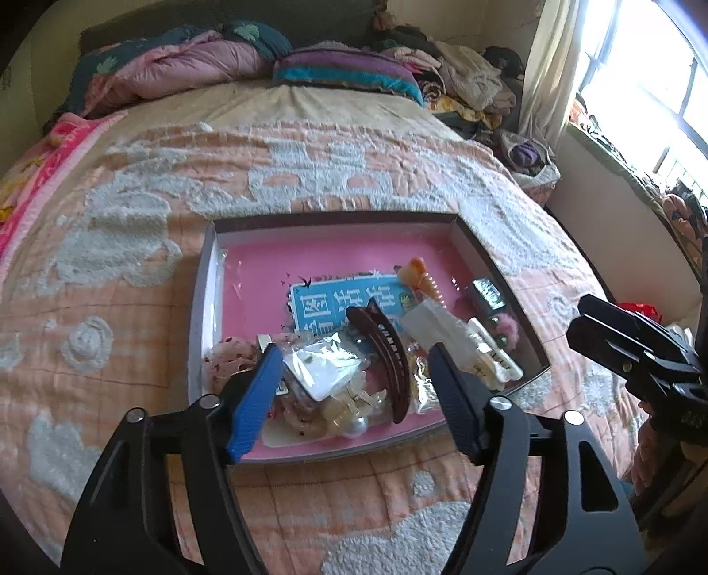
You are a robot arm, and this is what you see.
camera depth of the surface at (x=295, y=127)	19.5 in
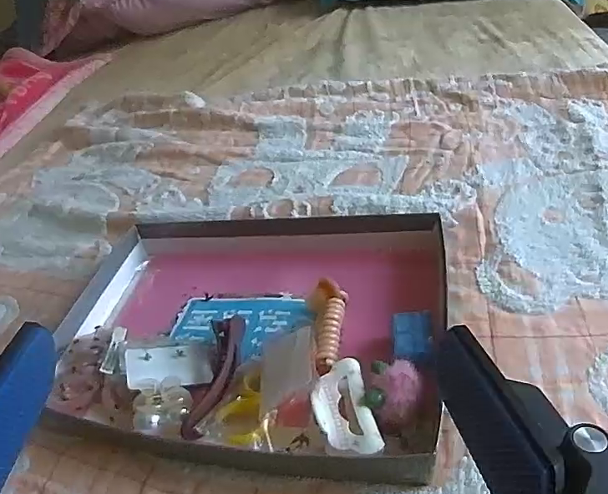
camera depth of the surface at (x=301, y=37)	39.8 in
